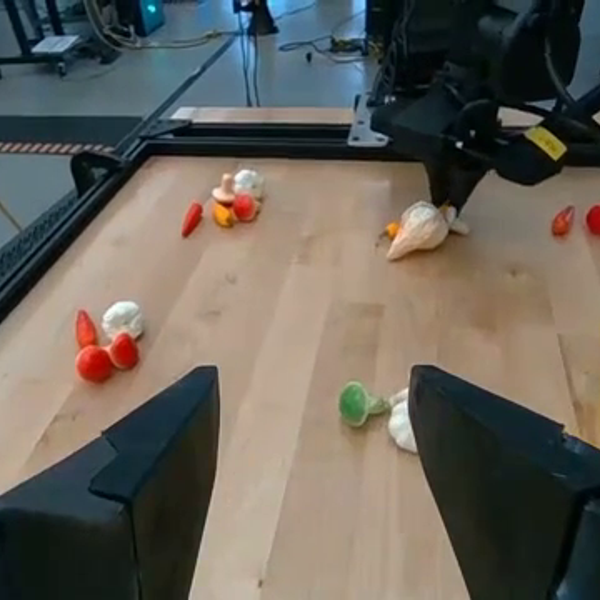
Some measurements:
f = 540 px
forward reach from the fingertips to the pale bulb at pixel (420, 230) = 0.414 m
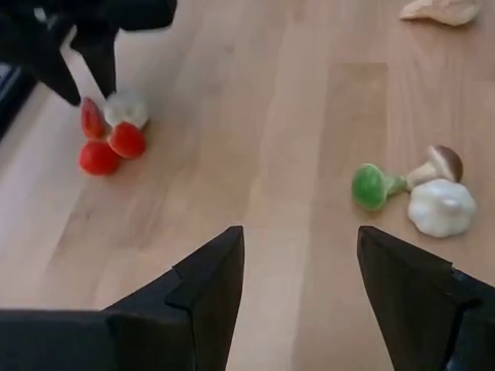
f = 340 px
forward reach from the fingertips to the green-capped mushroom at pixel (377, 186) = 0.101 m
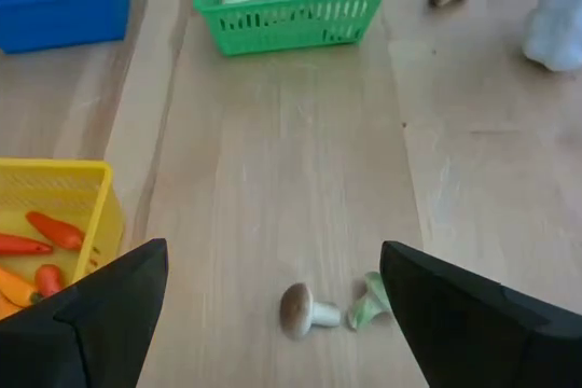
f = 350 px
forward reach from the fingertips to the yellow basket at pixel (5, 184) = 0.124 m
